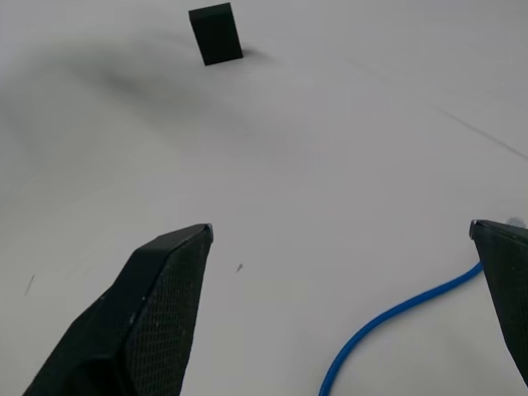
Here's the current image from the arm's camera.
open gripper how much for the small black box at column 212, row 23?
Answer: 4.2 cm
